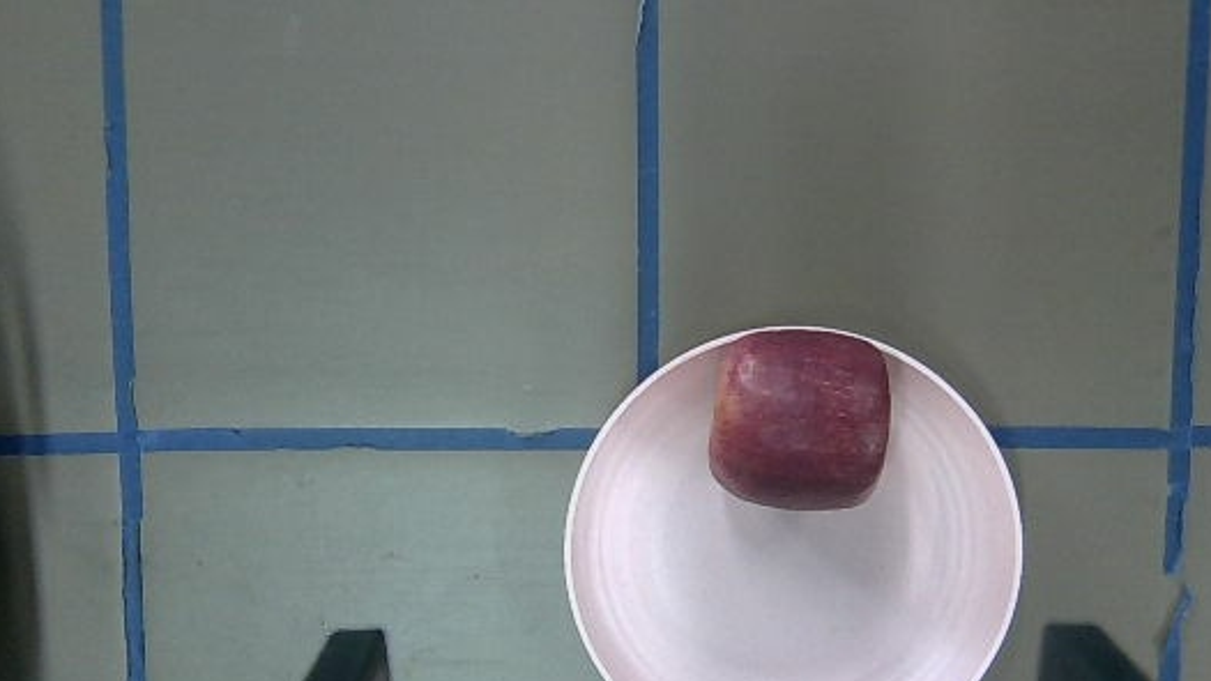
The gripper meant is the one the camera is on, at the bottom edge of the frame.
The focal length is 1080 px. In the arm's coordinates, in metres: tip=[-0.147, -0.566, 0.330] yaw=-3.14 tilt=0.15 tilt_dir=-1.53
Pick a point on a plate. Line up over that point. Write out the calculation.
Plate: pixel (786, 643)
Where the gripper would land: (681, 444)
Error right in the picture: about 0.047 m
Error up in the picture: about -0.091 m
Picture right, in the arm's axes = (cos(yaw), sin(yaw)) = (cos(-3.14), sin(-3.14)) = (-1.000, -0.002)
Picture up, in the arm's axes = (-sin(yaw), cos(yaw)) = (0.002, -1.000)
Move = error right * picture right + error up * picture up = 0.047 * (-1.000, -0.002) + (-0.091) * (0.002, -1.000) = (-0.047, 0.091) m
Target = tip + move = (-0.147, -0.566) + (-0.047, 0.091) = (-0.194, -0.475) m
Length of the move = sqrt((-0.047)^2 + 0.091^2) = 0.102 m
Lined up to begin with (within 0.02 m)? 0.102 >= 0.02, so no
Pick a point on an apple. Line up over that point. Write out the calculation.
Apple: pixel (802, 417)
Where the gripper would land: (681, 444)
Error right in the picture: about 0.044 m
Error up in the picture: about 0.017 m
Picture right, in the arm's axes = (cos(yaw), sin(yaw)) = (cos(-3.14), sin(-3.14)) = (-1.000, -0.002)
Picture up, in the arm's axes = (-sin(yaw), cos(yaw)) = (0.002, -1.000)
Move = error right * picture right + error up * picture up = 0.044 * (-1.000, -0.002) + 0.017 * (0.002, -1.000) = (-0.044, -0.017) m
Target = tip + move = (-0.147, -0.566) + (-0.044, -0.017) = (-0.191, -0.583) m
Length of the move = sqrt((-0.044)^2 + (-0.017)^2) = 0.047 m
Lined up to begin with (within 0.02 m)? 0.047 >= 0.02, so no
